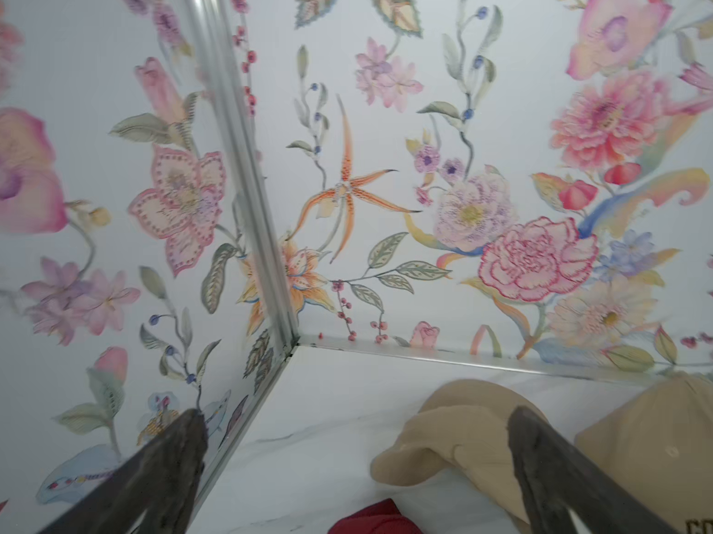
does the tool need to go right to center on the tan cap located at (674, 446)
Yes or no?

Yes.

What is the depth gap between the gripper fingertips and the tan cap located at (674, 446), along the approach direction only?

10.8 cm.

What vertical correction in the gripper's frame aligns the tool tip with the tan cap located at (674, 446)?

Down 17.9 cm.

